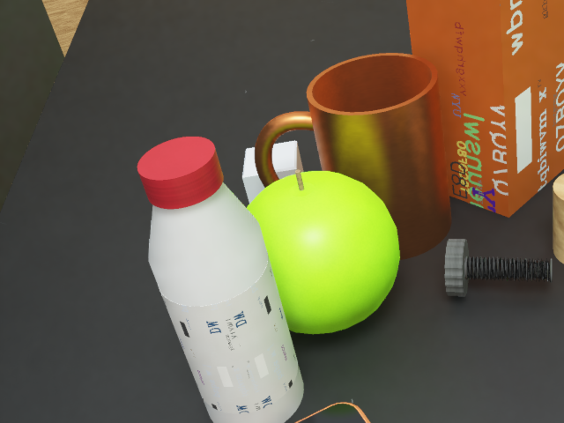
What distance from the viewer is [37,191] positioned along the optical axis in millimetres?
563

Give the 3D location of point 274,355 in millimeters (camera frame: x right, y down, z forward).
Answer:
(-3, 61, 322)

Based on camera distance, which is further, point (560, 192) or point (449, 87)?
point (449, 87)

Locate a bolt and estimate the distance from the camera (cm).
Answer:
[486,268], 37.2 cm

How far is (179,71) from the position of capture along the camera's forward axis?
692 millimetres

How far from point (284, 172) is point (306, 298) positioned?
131mm

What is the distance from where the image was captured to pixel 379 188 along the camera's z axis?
1.276ft

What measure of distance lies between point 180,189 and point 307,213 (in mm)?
84

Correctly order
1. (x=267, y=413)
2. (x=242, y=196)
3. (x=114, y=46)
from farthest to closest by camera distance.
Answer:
(x=114, y=46) → (x=242, y=196) → (x=267, y=413)

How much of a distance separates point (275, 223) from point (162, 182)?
3.30 inches

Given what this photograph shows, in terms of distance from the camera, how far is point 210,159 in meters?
0.277

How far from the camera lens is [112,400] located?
0.374 metres

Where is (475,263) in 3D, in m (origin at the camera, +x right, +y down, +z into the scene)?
(0.095, 0.026, 0.373)

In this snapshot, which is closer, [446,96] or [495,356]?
[495,356]

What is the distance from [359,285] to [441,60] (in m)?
0.137

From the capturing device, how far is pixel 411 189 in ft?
1.283

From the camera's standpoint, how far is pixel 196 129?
59.1cm

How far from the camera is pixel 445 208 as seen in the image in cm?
41.6
